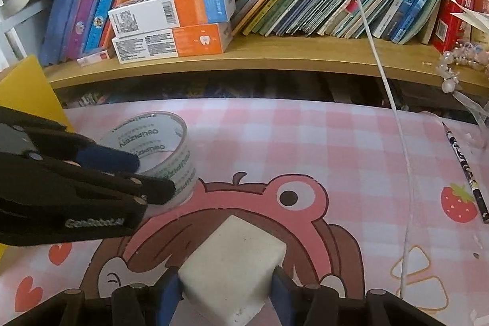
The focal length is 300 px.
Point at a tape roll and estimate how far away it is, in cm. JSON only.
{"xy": [157, 135], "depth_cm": 26.6}
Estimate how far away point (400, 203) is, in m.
0.201
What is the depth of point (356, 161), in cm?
23.3
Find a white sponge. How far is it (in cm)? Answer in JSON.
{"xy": [225, 277], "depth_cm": 13.3}
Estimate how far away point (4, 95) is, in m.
0.223
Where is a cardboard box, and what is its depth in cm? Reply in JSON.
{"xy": [212, 2], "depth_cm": 26.6}
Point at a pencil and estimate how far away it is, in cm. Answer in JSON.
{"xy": [477, 195], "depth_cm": 18.5}
